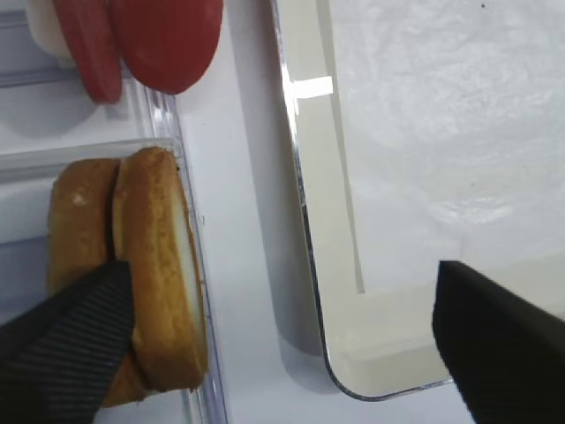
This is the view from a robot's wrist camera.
> Give me the depth of the spot at (5, 231).
approx. 0.221 m
> From the camera, how far is the spot at (547, 88)?
approx. 0.266 m
> Camera-to-spot at (211, 379) range?
approx. 0.243 m
> How far do you reckon the spot at (468, 28) is from the spot at (529, 200)?
approx. 0.111 m
> The spot at (529, 200) is how far from the camera?
approx. 0.270 m
> How far back from the lens is the spot at (468, 28)?
approx. 0.254 m
> Distance from the spot at (458, 131) to the spot at (225, 129)?
approx. 0.137 m
